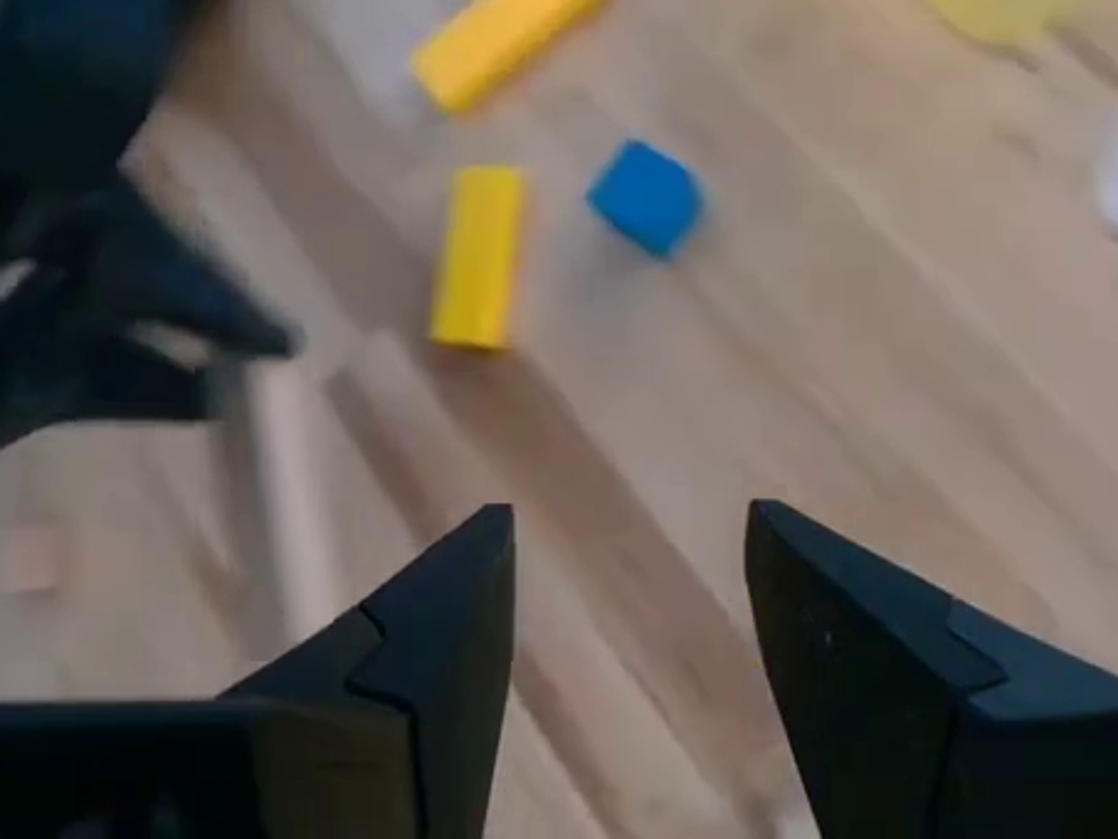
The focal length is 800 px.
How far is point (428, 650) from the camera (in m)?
0.067
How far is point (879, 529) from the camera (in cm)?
28.6
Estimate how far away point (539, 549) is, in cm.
32.3
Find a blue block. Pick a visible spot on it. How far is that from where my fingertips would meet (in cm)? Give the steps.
Where the fingertips would meet: at (644, 533), depth ≈ 10.9 cm
Blue block: at (645, 198), depth ≈ 29.9 cm
Ahead = object depth - fingertip depth = 29.9 - 10.9 = 19.0 cm
Right of the fingertips ≈ 1.9 cm
Down from the fingertips ≈ -9.2 cm
Distance = √(ahead² + right² + down²) = √(19.0² + 1.9² + (-9.2)²) = 21.2 cm
